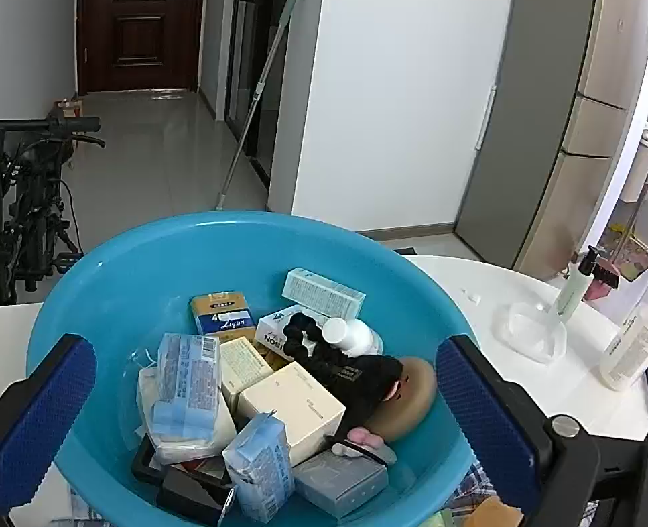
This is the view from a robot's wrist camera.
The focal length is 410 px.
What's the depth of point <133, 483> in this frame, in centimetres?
22.9 cm
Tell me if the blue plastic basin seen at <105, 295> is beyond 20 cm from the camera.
yes
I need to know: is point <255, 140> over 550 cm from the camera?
no
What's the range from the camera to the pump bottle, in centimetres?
49.0 cm
